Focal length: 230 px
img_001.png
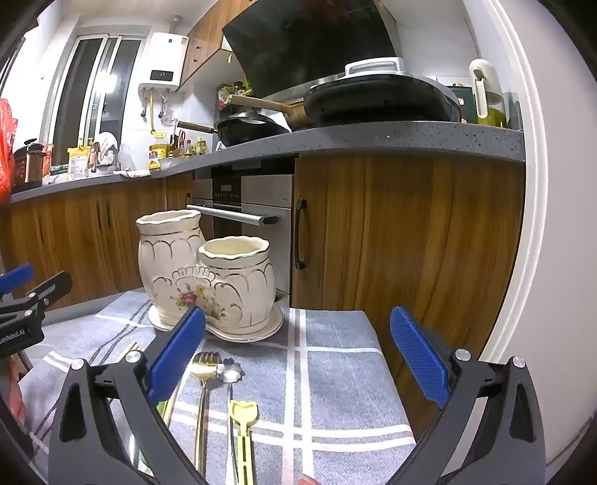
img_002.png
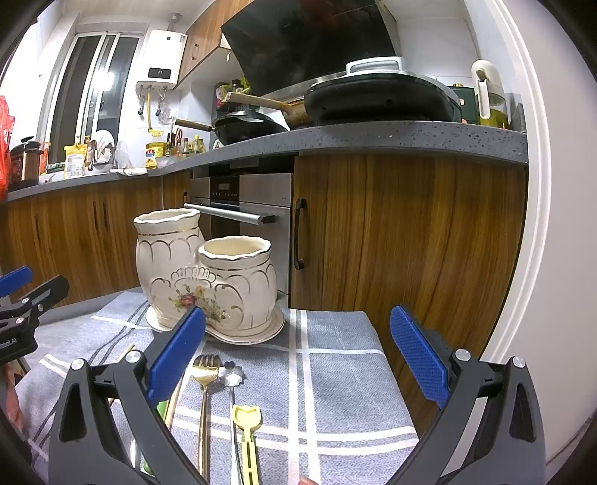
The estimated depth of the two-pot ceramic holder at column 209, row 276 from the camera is 8.7 in.
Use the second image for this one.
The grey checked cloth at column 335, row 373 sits 8.5 in from the camera.
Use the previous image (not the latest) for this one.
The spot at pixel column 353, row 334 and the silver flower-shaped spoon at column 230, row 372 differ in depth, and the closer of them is the silver flower-shaped spoon at column 230, row 372.
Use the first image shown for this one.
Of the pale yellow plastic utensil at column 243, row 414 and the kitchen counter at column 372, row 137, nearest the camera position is the pale yellow plastic utensil.
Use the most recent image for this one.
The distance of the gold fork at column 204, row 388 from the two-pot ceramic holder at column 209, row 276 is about 4.5 in.
